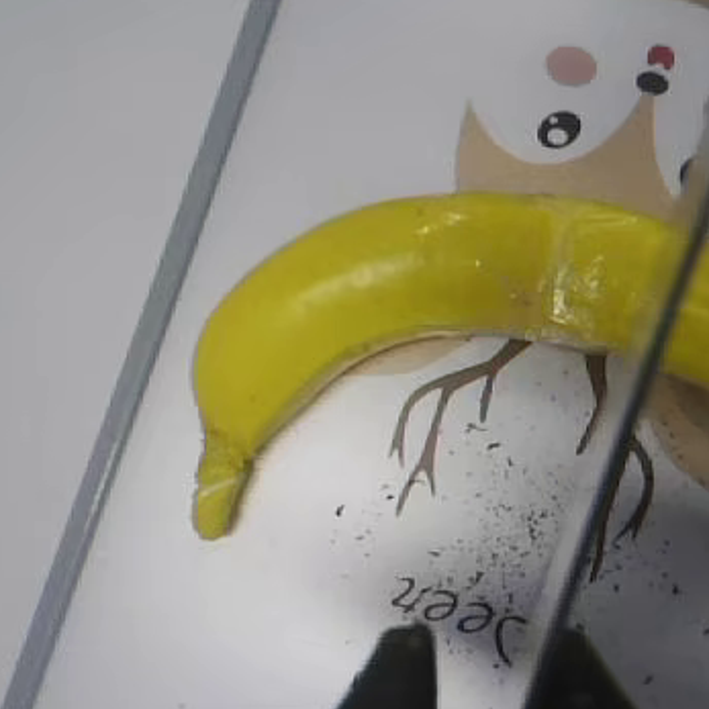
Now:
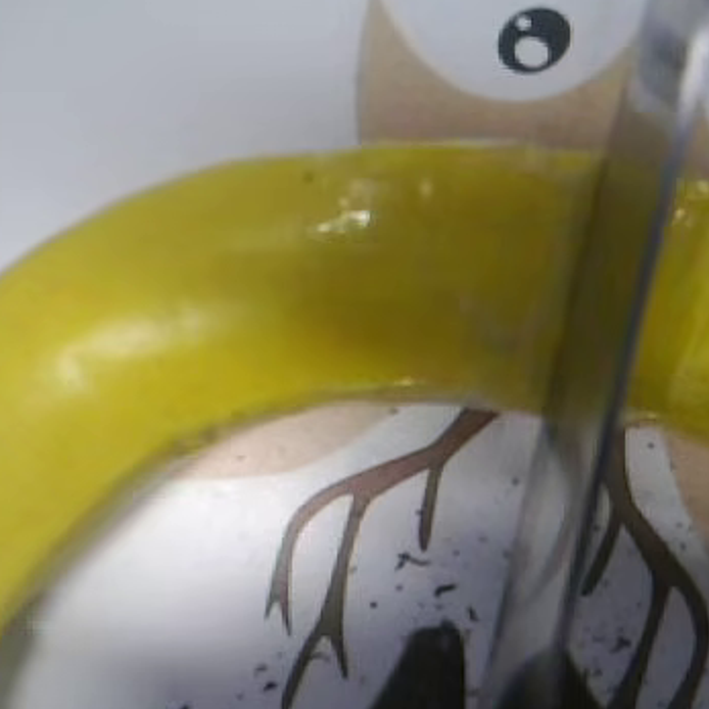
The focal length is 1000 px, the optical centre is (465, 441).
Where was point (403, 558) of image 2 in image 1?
[470, 426]
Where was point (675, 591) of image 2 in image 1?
[632, 454]
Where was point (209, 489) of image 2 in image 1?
[363, 383]
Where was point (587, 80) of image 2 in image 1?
[591, 151]
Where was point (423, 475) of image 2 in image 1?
[484, 378]
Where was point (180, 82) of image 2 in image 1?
[357, 155]
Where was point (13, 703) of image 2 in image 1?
[254, 498]
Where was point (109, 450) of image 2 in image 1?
[316, 348]
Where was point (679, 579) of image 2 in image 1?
[635, 446]
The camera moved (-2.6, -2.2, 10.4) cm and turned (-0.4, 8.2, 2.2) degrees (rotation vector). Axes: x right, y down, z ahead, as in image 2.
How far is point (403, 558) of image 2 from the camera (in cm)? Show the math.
Same point in image 1: (470, 426)
Lens distortion: small
Without the rotation = (470, 426) rotated by (0.4, -8.2, -2.2) degrees = (325, 421)
Parallax in y = 421 - 558 = -137 px
Pixels from centre = 421 - 441 = -20 px
Depth = (focal length * move down - pixels from centre * move ahead) / parallax = (1000 * (-2.2) - (-20) * 10.4) / (-137) = (-2200 - (-208)) / (-137) = -1992 / (-137) = 14.5 cm
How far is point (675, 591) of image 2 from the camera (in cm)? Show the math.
Same point in image 1: (632, 454)
Lens distortion: small
Without the rotation = (632, 454) rotated by (0.4, -8.2, -2.2) degrees = (488, 443)
Parallax in x = 488 - 675 = -187 px
Pixels from centre = 488 - 465 = 23 px
Depth = (focal length * move right - pixels from centre * move ahead) / parallax = (1000 * (-2.6) - 23 * 10.4) / (-187) = (-2600 - 239.2) / (-187) = -2839.2 / (-187) = 15.2 cm
